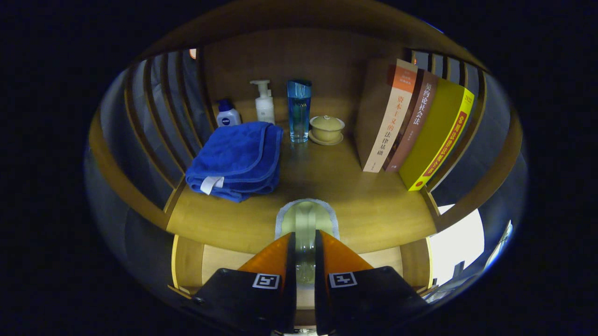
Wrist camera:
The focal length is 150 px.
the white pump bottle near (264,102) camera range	32 cm
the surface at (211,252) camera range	28 cm
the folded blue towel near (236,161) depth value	24 cm
